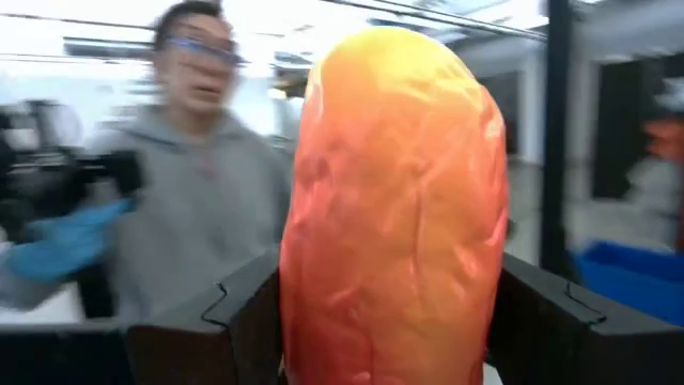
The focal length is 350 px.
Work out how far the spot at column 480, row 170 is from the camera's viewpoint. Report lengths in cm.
approximately 7.0 centimeters

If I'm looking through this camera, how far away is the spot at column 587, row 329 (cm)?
approximately 5.6 centimeters

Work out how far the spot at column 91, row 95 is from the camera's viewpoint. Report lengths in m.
approximately 3.134 meters

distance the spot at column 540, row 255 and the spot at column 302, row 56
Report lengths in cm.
approximately 396.7 centimeters

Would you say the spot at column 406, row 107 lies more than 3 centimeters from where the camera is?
yes

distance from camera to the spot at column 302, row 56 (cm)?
approximately 403.1 centimeters

